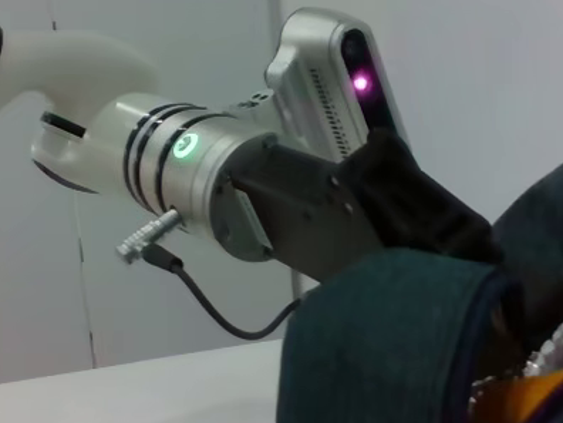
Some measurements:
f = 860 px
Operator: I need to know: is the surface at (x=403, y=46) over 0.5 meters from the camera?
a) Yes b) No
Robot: a) Yes
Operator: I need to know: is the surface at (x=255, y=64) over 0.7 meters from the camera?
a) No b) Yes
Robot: b) Yes
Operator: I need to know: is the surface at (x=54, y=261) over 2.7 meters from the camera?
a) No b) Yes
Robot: a) No
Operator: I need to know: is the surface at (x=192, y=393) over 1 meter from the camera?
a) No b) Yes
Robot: a) No
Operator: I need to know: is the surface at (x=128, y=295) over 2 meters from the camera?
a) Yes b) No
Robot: b) No
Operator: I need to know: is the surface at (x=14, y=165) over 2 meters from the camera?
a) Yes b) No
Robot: b) No
